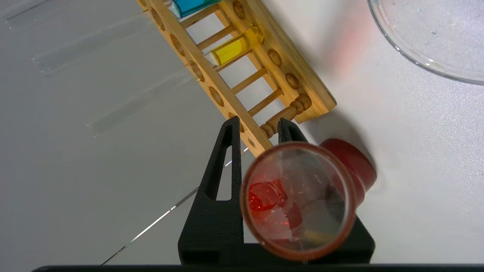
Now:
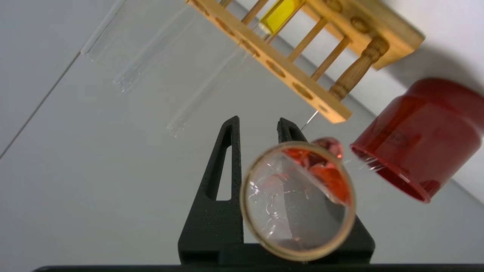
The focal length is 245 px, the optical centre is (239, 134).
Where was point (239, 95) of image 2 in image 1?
[170, 118]
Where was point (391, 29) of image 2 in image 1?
[314, 90]
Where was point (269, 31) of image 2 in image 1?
[217, 63]
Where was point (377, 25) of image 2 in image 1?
[305, 84]
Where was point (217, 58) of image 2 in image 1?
[156, 77]
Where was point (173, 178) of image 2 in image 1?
[68, 195]
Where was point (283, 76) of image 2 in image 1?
[221, 105]
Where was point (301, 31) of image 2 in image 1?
[242, 74]
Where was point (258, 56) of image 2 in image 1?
[203, 80]
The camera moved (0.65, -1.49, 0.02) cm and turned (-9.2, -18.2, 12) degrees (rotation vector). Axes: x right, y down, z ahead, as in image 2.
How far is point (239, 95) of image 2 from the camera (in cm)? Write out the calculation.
Match in image 1: (170, 118)
Lens distortion: small
Without the rotation = (170, 118) rotated by (9.2, 18.2, -12) degrees = (243, 86)
Disparity in y = 86 - 95 = -9 px, too small to triangulate
Estimated depth ≈ 42.6 cm
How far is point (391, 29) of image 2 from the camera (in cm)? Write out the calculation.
Match in image 1: (314, 90)
Lens distortion: small
Without the rotation = (314, 90) rotated by (9.2, 18.2, -12) degrees = (400, 9)
Disparity in y = 9 - 29 = -20 px
Pixels from centre = 9 - 134 = -125 px
Depth = (focal length × move down - pixels from centre × move ahead) / disparity = (245 × (-1.49) - (-125) × 0.02) / (-20) = (-365.05 - (-2.5)) / (-20) = -362.55 / (-20) = 18.1 cm
